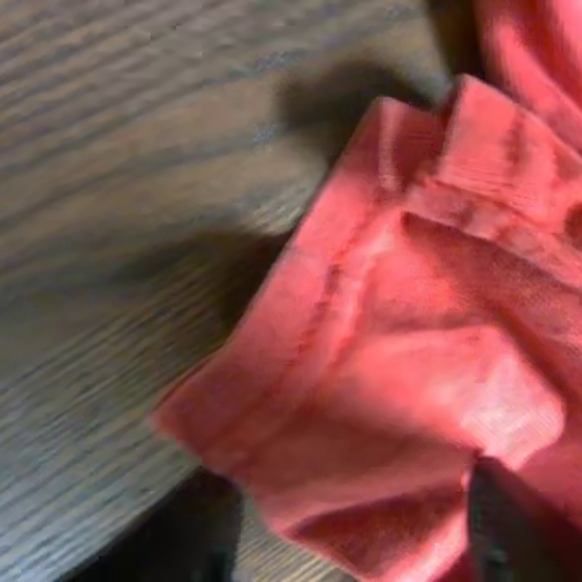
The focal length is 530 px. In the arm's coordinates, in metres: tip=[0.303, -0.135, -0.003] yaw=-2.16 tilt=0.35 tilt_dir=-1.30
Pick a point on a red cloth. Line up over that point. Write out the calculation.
Red cloth: pixel (563, 301)
Going straight down, the gripper lands at: (351, 481)
Error right in the picture ≈ 0.035 m
Error up in the picture ≈ 0.033 m
Picture right, in the arm's axes = (cos(yaw), sin(yaw)) = (cos(-2.16), sin(-2.16)) = (-0.556, -0.831)
Picture up, in the arm's axes = (-sin(yaw), cos(yaw)) = (0.831, -0.556)
Move = error right × picture right + error up × picture up = 0.035 × (-0.556, -0.831) + 0.033 × (0.831, -0.556) = (0.008, -0.047) m
Goal = tip + move = (0.303, -0.135) + (0.008, -0.047) = (0.311, -0.182) m
Distance to move = √(0.008² + (-0.047)²) = 0.048 m
Already lined up (within 0.02 m)? 0.048 ≥ 0.02, so no
